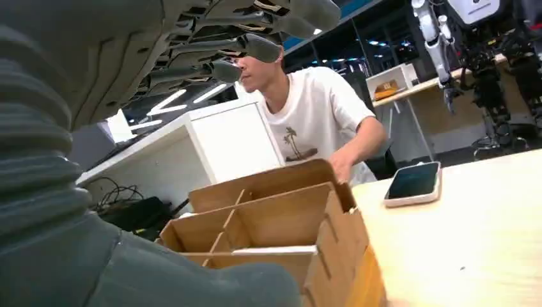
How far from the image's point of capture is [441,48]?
4.951 feet

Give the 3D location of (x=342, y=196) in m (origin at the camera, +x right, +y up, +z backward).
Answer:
(0.052, -0.031, -0.223)

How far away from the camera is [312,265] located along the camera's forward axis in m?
0.16

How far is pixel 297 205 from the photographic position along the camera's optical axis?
0.23 meters

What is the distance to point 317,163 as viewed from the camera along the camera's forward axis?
9.21 inches

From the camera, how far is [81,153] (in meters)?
0.64

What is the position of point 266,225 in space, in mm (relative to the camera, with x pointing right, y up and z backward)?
(-11, -61, -251)

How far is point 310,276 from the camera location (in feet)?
0.52

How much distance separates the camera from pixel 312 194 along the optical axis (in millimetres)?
223

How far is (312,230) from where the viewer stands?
0.763 feet

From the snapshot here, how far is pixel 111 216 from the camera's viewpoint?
2.269 feet

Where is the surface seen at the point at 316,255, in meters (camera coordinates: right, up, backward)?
(0.024, -0.059, -0.168)
